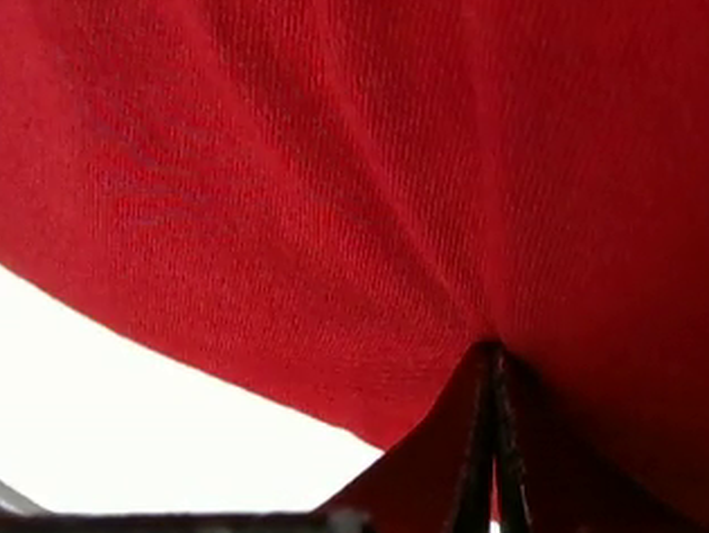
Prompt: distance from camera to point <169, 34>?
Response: The distance from the camera to point <169, 34> is 5.6 in.

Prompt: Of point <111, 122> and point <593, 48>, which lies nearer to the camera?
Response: Measured from the camera, the closer of point <111, 122> and point <593, 48> is point <593, 48>.

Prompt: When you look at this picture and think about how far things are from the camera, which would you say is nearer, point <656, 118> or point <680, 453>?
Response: Of point <656, 118> and point <680, 453>, the lower depth value goes to point <656, 118>.

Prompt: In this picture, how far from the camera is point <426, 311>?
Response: The range from the camera to point <426, 311> is 5.8 in.

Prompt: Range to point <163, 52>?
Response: From the viewpoint of this photo, point <163, 52> is 5.7 in away.

